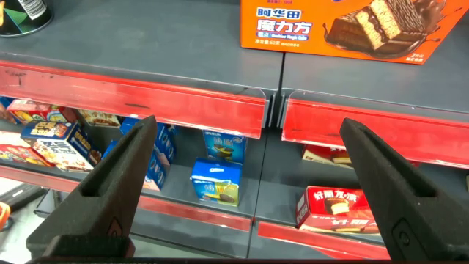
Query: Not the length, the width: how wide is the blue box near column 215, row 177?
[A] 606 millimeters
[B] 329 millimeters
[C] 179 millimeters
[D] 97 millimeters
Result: [D] 97 millimeters
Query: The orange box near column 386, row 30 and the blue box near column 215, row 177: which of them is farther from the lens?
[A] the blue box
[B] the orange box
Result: [A] the blue box
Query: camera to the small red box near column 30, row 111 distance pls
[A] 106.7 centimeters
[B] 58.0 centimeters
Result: [B] 58.0 centimeters
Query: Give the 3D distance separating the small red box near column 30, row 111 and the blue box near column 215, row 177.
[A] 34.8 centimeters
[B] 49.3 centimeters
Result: [B] 49.3 centimeters
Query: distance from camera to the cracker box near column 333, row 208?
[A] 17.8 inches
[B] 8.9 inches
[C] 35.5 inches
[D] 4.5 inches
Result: [A] 17.8 inches
